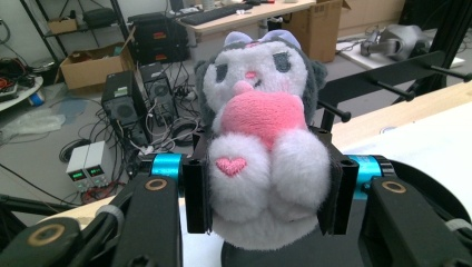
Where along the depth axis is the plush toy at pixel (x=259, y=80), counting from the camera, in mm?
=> 87
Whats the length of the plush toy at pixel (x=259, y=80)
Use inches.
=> 3.1
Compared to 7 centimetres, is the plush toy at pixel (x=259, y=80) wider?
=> Nope.
